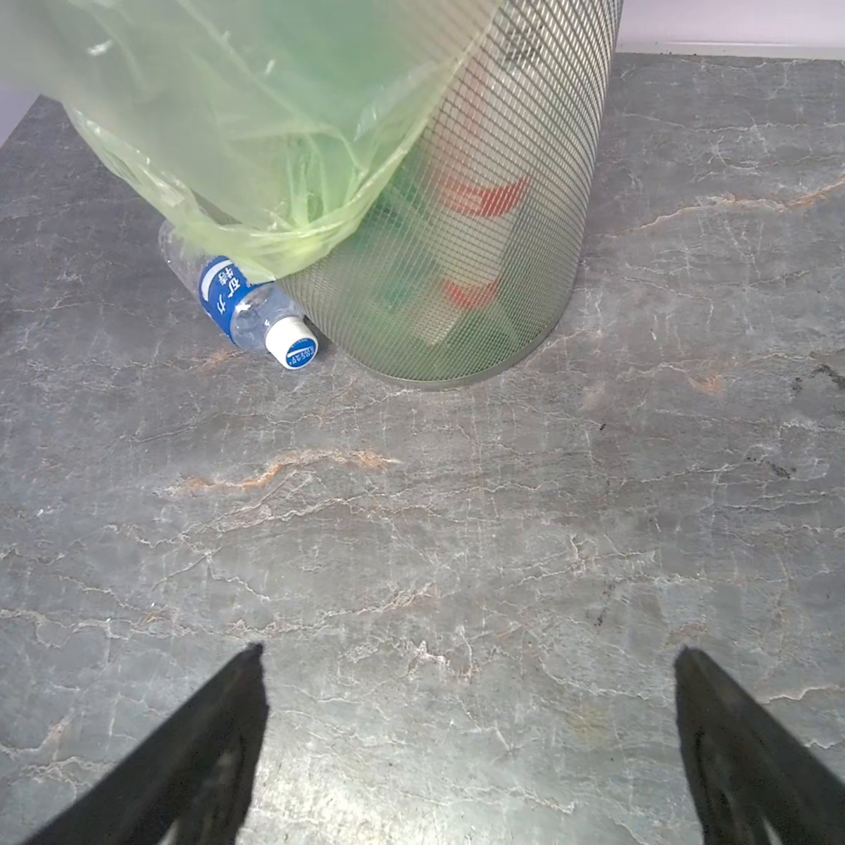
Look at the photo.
Are the gripper fingertips closer than 41 centimetres to the bottle near (x=257, y=315)? yep
Are the gripper fingertips closer than 20 centimetres to the blue label near (x=303, y=350)? nope
